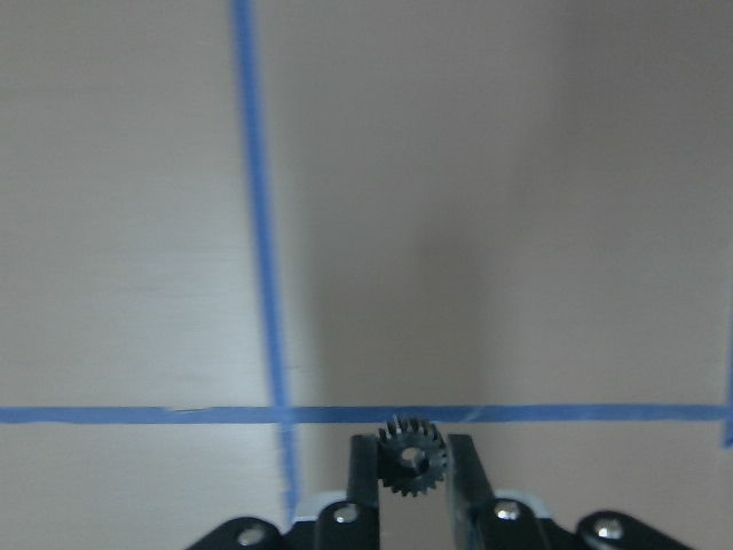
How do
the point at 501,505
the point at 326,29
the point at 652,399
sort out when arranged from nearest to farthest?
the point at 501,505 < the point at 326,29 < the point at 652,399

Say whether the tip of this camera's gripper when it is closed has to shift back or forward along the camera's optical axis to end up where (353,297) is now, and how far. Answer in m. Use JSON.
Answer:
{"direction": "forward", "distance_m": 0.120}

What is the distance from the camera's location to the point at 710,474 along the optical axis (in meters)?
0.294

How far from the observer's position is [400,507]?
0.382 ft

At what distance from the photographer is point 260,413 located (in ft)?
0.967

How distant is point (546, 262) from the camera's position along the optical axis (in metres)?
0.274

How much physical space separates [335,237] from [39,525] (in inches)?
9.77

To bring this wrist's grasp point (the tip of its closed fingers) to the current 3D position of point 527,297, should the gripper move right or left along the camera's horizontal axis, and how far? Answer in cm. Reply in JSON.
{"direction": "right", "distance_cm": 7.0}

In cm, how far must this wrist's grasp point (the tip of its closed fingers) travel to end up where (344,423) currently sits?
13.9

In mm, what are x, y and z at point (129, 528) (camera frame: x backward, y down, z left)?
(-312, 148, 141)

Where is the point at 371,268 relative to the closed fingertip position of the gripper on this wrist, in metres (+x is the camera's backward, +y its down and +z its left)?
(-0.117, -0.062, 0.011)

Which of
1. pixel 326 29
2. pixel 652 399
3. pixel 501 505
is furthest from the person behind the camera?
pixel 652 399

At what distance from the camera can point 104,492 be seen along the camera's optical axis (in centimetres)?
30.8

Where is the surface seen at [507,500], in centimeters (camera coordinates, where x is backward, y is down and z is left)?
(-11.5, 4.8, -3.0)

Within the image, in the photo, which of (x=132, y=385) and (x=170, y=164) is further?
(x=132, y=385)

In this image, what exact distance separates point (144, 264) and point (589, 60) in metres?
0.246

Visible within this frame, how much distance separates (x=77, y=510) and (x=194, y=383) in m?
0.110

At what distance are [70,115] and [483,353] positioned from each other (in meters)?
0.245

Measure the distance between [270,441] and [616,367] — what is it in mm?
193

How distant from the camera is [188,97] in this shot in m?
0.264

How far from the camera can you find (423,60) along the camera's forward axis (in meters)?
0.257

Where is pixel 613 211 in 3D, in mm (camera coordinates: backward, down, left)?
(-268, -33, -123)

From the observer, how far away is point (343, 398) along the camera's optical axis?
29.2cm

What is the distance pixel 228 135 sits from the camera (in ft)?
0.875

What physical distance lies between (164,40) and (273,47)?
5.3 cm

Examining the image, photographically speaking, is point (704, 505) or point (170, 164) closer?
point (170, 164)
